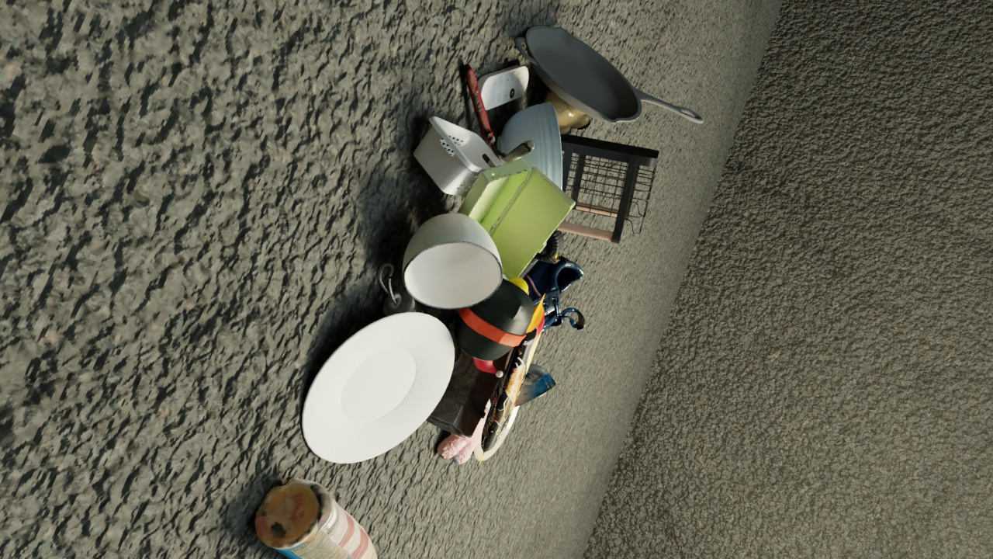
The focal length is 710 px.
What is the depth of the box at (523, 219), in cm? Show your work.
Endpoints: (568, 195), (504, 274)
Real size ≈ 12.5 cm
Apparent size = √((568 − 504)² + (274 − 195)²) = 102 px
Distance = focal length × real size / apparent size = 710 × 12.5 / 102 = 87.0 cm
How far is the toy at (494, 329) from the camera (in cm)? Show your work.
Endpoints: (460, 348), (531, 299)
Real size ≈ 10.9 cm
Apparent size = √((531 − 460)² + (348 − 299)²) = 86 px
Distance = focal length × real size / apparent size = 710 × 10.9 / 86 = 90.0 cm
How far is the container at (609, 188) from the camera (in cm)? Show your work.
Endpoints: (609, 141), (609, 241)
Real size ≈ 16.2 cm
Apparent size = 241 − 141 = 100 px
Distance = focal length × real size / apparent size = 710 × 16.2 / 100 = 115.0 cm
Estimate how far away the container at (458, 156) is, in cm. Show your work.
Endpoints: (429, 118), (477, 175)
Real size ≈ 8.8 cm
Apparent size = √((477 − 429)² + (175 − 118)²) = 75 px
Distance = focal length × real size / apparent size = 710 × 8.8 / 75 = 83.3 cm
